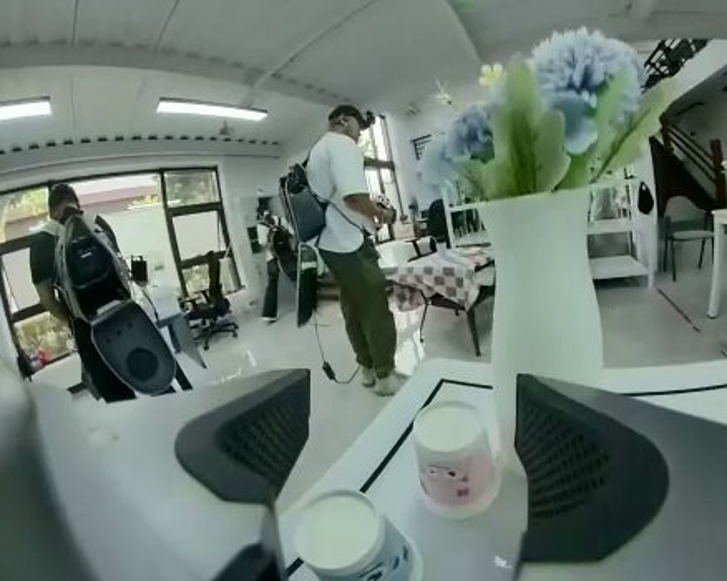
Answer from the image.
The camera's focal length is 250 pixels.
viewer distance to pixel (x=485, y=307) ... 223.7 centimetres
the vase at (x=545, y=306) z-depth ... 13.2 centimetres
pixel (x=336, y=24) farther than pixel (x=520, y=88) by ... 145.6 centimetres
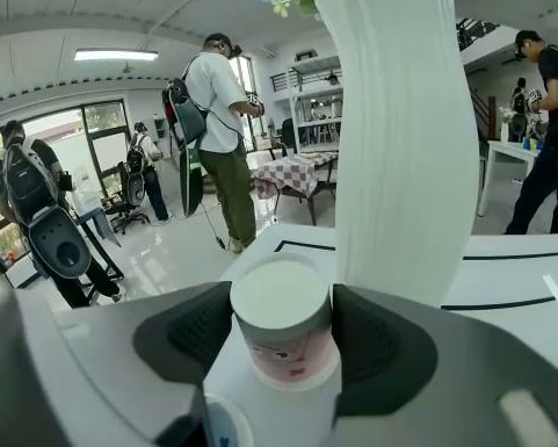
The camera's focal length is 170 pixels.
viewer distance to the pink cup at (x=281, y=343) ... 7.8 centimetres
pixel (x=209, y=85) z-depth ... 80.5 centimetres
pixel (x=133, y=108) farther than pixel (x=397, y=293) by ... 267.5 centimetres
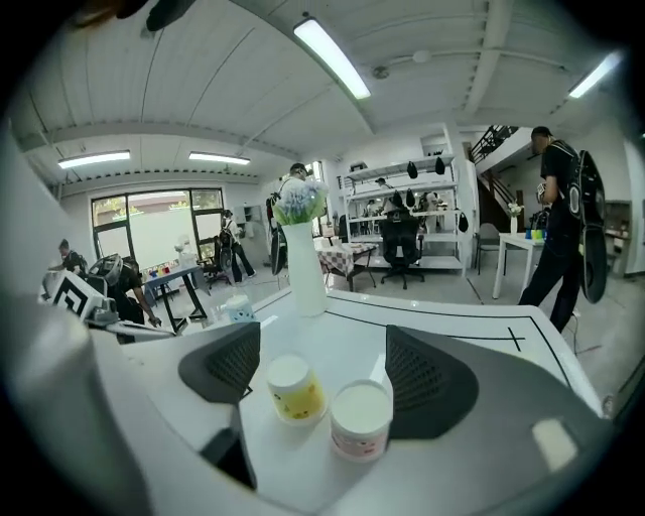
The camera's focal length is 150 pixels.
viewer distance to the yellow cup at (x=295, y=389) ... 12.4 centimetres
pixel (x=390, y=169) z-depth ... 245.8 centimetres
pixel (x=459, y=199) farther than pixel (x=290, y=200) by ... 168.1 centimetres
